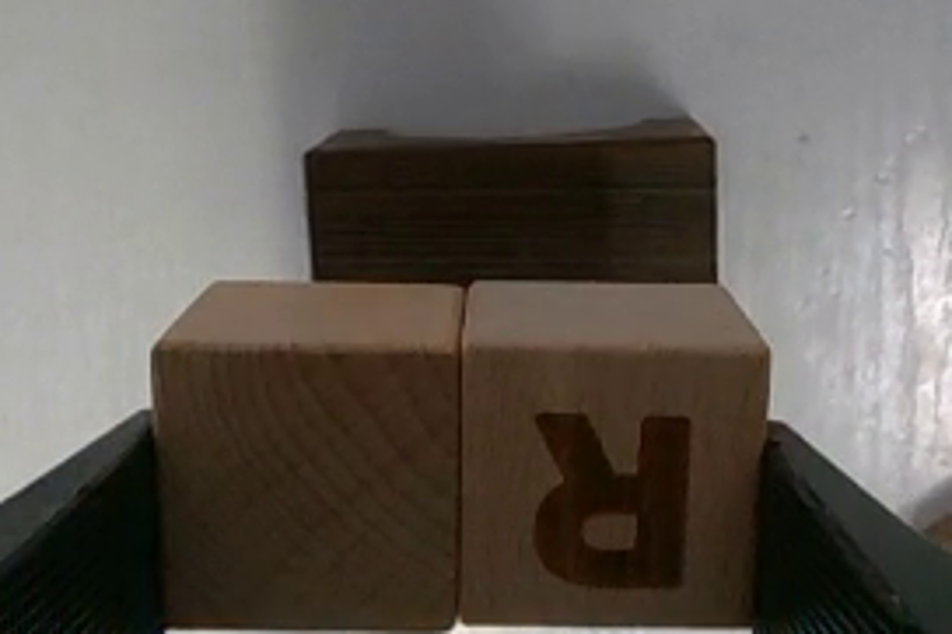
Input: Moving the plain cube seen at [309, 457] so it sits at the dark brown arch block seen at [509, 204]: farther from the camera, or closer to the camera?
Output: farther
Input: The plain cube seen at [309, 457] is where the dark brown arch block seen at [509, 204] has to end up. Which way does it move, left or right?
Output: left
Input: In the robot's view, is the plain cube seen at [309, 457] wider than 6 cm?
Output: no
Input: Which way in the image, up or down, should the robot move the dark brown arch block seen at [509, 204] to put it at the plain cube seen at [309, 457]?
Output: down
